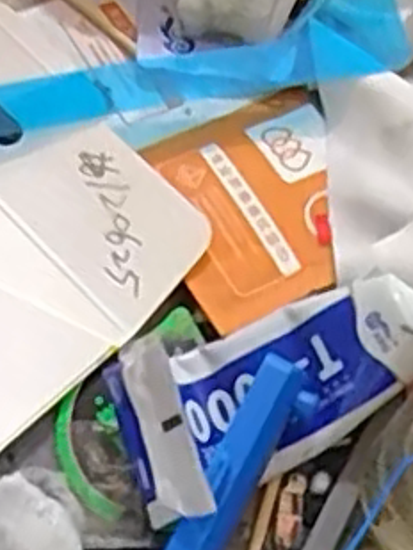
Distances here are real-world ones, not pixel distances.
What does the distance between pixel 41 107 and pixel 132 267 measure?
4.2cm

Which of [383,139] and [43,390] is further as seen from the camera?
[383,139]

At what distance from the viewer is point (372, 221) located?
0.687ft

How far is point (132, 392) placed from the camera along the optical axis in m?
0.180

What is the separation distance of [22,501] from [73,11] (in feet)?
0.397

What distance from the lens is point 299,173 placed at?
0.221 meters

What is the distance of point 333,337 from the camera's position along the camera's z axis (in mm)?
191

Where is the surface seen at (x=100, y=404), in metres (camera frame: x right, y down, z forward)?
(-0.021, 0.025, 0.199)

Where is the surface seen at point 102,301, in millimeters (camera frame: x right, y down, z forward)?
(-21, 5, 205)

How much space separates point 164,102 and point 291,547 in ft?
0.331

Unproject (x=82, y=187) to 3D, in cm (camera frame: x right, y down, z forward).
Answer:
(-2.6, -1.9, 21.1)

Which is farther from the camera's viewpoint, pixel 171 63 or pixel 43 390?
pixel 171 63

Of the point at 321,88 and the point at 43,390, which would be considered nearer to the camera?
the point at 43,390

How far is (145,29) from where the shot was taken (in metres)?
0.236

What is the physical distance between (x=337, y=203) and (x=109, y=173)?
0.050 m

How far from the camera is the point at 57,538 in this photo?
17.6cm

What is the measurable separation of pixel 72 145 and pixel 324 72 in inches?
2.43

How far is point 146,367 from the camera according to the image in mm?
178

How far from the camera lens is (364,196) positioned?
8.42 inches

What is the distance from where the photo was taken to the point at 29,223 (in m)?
0.210

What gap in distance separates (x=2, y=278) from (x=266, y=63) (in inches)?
3.13
